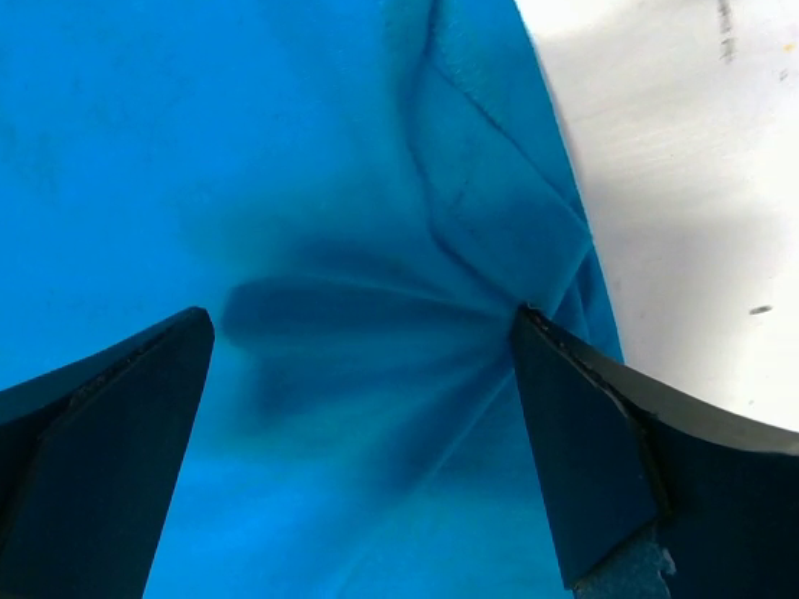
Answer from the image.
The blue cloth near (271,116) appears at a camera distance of 14.0cm.
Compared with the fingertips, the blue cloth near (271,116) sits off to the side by 2.2cm left.
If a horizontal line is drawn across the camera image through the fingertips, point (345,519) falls below it.
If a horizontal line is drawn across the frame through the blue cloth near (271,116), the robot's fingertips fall below it.
